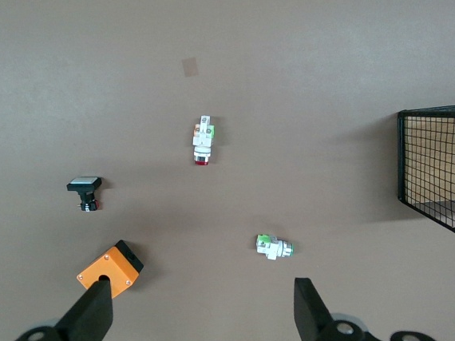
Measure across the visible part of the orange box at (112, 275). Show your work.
Actual size ≈ 7.1 cm
Edge pixels: (98, 258), (124, 289)
Size in pixels = sqrt((124 - 98)^2 + (289 - 258)^2) = 40 px
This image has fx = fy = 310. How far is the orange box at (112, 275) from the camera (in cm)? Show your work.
Depth = focal length * actual size / size in pixels = 310 * 7.1 / 40 = 55.0 cm
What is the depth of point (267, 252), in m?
0.544
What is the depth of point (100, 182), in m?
0.572
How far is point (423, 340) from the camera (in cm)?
9.4
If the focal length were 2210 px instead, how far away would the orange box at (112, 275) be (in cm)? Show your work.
Depth = focal length * actual size / size in pixels = 2210 * 7.1 / 40 = 392.3 cm
